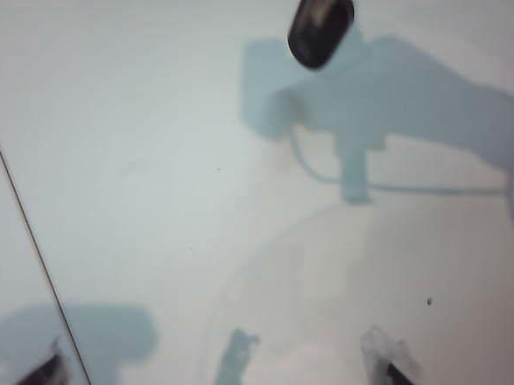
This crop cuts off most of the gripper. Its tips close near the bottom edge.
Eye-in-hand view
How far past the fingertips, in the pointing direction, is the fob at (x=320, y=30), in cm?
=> 17.5cm
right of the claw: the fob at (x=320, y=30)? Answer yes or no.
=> yes
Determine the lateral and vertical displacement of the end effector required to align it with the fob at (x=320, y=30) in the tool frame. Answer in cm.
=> right by 4.3cm, up by 6.0cm
